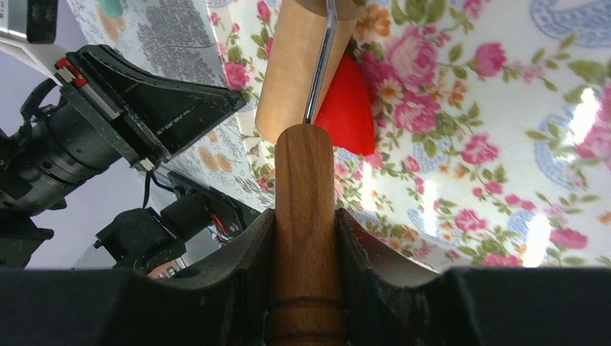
Comparing the surface at (x=198, y=222) with the surface at (x=351, y=98), the nearer to the camera is the surface at (x=351, y=98).
The distance from the camera to the surface at (x=187, y=54) is 0.323m.
Looking at the surface at (x=300, y=153) and the surface at (x=539, y=243), the one further back is the surface at (x=539, y=243).
